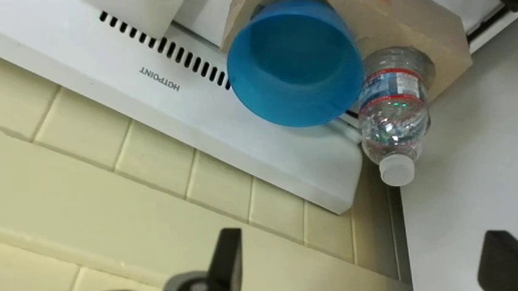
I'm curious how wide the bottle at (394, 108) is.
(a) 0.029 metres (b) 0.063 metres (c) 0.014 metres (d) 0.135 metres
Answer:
(b) 0.063 metres
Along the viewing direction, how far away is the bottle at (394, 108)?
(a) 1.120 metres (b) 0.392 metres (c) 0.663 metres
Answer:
(b) 0.392 metres
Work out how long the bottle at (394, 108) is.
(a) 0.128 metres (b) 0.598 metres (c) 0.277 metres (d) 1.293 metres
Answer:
(a) 0.128 metres
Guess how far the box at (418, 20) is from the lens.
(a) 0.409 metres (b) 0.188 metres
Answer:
(a) 0.409 metres
